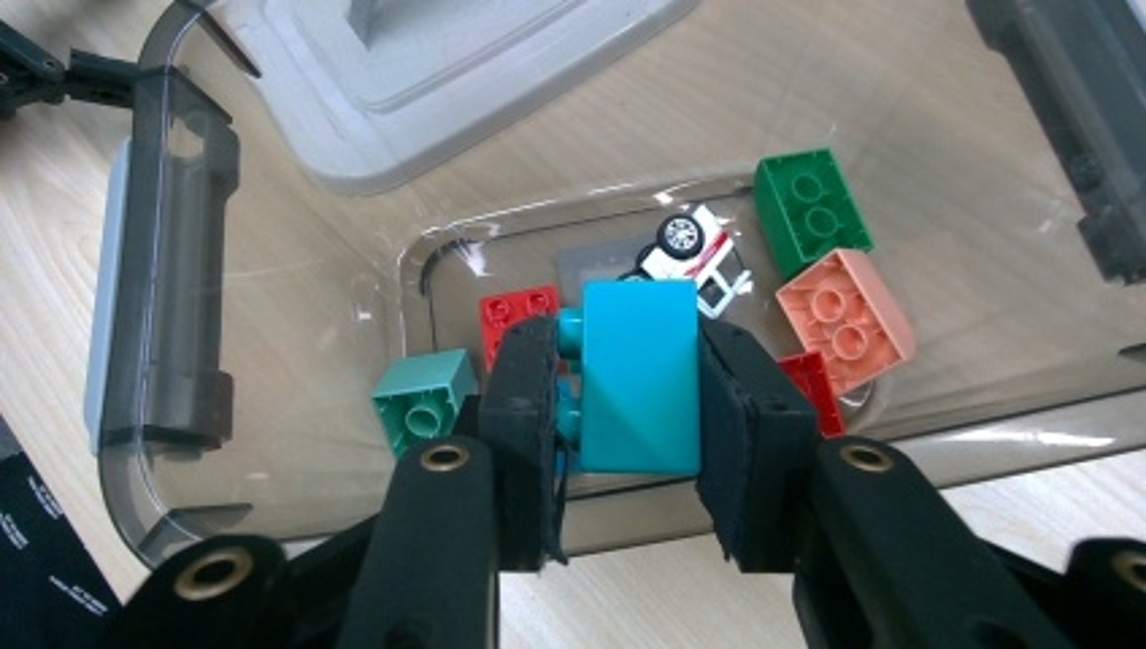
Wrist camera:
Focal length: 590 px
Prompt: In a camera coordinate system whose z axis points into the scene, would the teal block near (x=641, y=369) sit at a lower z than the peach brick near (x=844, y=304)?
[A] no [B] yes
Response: B

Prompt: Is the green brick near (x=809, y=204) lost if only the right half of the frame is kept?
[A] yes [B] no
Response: B

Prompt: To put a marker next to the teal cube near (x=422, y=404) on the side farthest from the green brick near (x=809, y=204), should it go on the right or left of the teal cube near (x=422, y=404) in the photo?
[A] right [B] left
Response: B

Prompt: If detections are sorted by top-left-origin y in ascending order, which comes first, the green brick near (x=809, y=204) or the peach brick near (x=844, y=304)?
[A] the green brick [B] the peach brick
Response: A

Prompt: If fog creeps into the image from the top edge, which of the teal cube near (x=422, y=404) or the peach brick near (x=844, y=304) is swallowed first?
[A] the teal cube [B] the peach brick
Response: B

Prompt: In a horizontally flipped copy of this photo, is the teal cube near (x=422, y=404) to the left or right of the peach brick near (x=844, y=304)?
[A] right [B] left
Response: A

